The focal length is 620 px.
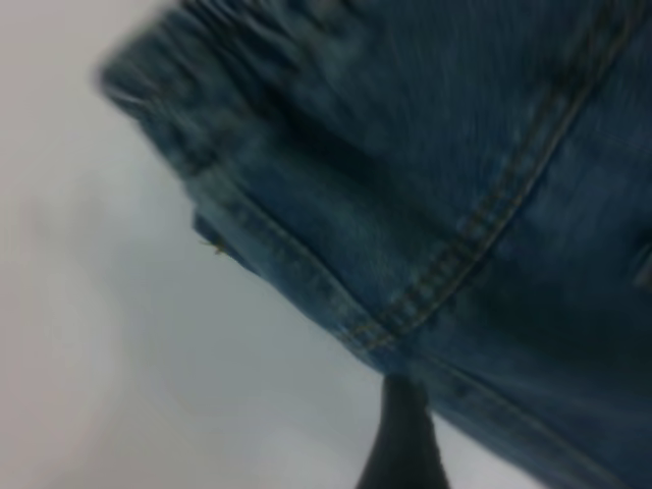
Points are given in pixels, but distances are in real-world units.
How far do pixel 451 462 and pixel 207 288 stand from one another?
0.11 meters

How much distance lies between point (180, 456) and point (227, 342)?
0.194 feet

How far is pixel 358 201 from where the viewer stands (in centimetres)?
22.8

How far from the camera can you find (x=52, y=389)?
0.28 m

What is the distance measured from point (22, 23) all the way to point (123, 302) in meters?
0.12

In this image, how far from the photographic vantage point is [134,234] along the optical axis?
9.79 inches

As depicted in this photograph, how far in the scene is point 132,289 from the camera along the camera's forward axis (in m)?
0.25

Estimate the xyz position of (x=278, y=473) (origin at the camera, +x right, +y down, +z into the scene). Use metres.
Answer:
(-0.017, 0.088, 0.246)

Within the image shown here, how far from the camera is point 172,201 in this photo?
240mm

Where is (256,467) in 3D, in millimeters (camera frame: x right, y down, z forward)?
(-26, 87, 250)

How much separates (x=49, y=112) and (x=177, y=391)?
124 mm

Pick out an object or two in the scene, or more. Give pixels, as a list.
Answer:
- denim [489, 183]

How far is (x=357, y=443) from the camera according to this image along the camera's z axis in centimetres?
23.2

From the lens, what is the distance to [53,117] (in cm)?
24.9

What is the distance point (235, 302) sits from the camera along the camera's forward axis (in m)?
0.24
